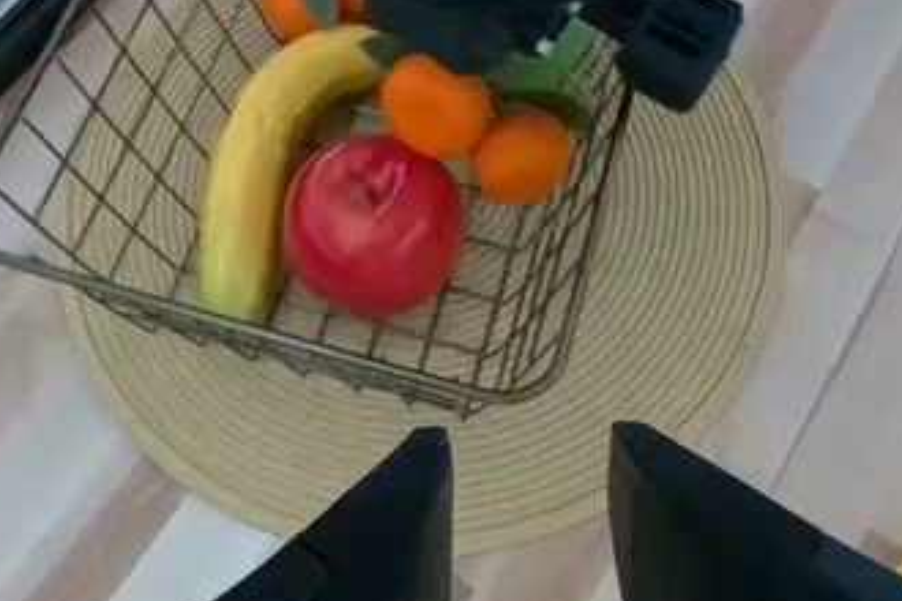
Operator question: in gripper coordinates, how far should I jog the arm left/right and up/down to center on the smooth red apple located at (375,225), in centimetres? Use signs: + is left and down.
(4.0, 3.7)
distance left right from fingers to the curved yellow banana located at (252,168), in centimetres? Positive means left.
10.2
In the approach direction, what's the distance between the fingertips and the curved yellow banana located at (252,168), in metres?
0.316
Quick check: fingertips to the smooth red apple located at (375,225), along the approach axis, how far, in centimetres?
26.5
